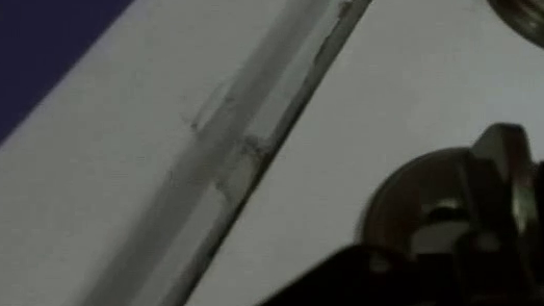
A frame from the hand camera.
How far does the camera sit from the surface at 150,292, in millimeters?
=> 177
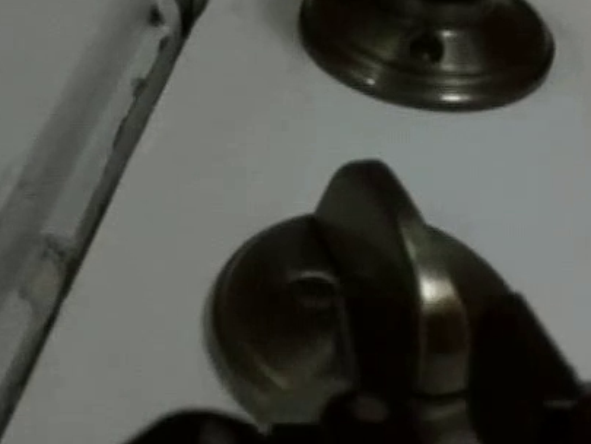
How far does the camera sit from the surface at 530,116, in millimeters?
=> 275
